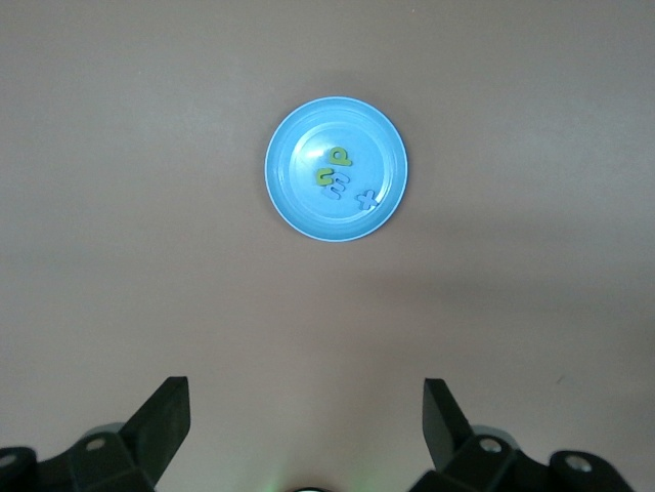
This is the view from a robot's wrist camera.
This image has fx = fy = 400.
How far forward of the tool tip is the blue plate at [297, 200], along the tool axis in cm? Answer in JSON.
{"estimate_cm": 42.7}
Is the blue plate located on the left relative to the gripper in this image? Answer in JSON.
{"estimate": true}
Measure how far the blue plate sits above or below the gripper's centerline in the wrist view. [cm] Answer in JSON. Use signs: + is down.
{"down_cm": -9.8}
